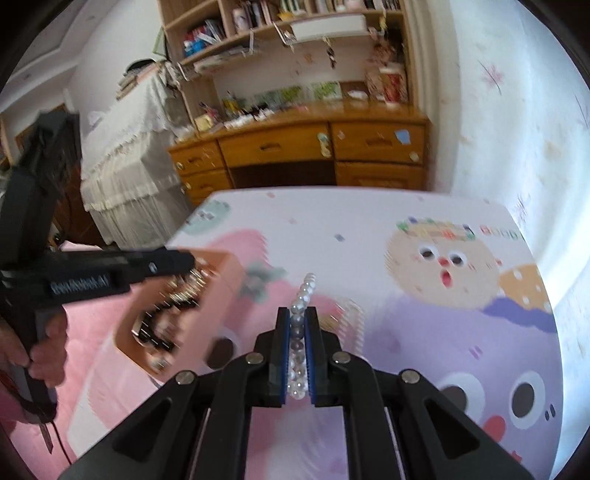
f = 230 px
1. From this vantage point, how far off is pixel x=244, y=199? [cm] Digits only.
46.3
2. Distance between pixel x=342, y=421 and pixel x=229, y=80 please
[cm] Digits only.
159.7
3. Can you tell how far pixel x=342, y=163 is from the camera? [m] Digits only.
0.778
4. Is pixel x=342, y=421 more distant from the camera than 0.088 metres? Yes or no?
yes
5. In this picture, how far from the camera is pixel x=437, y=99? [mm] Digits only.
457
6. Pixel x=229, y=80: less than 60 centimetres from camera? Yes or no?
no
